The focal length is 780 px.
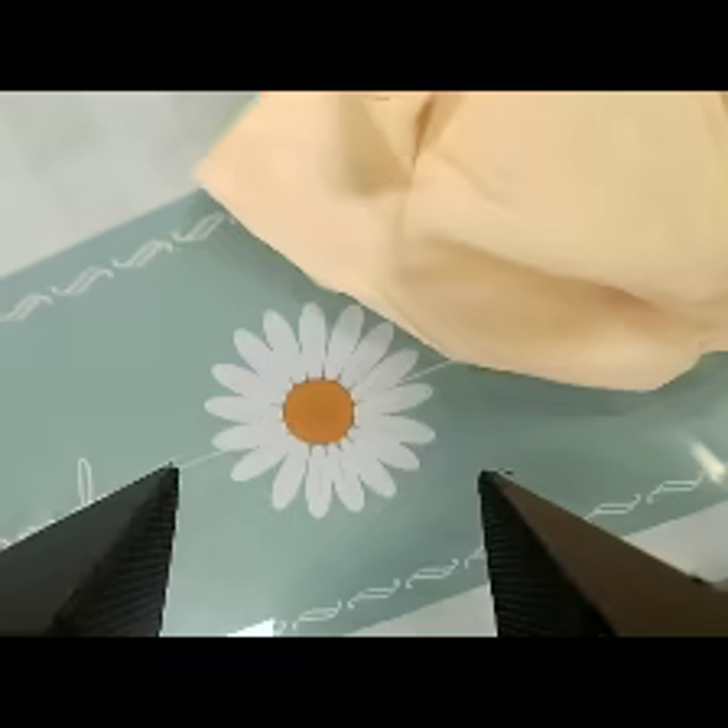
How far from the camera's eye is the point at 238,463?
0.426m

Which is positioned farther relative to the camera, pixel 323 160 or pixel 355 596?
pixel 355 596

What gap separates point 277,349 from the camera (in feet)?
1.349

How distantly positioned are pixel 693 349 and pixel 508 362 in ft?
0.293

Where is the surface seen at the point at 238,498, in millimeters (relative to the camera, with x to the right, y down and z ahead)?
(-55, 68, 431)

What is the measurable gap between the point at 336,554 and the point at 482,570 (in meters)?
0.083

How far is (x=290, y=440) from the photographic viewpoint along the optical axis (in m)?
0.423

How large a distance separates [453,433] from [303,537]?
0.102m

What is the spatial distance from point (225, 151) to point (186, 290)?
74mm

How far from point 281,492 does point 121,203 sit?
0.571 ft

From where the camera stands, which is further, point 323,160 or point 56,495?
point 56,495

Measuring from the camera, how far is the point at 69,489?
0.431 metres

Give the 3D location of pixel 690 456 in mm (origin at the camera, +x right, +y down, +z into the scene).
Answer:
(190, 43, 421)

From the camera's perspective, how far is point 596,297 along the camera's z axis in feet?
1.241

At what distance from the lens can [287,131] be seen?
0.377m

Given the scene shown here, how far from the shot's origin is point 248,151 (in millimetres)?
381

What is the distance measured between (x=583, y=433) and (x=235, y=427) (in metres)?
0.187

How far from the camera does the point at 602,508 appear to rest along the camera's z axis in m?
0.429

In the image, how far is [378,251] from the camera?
383mm

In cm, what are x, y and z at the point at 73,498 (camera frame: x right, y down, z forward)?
(-14.7, 6.8, 43.2)
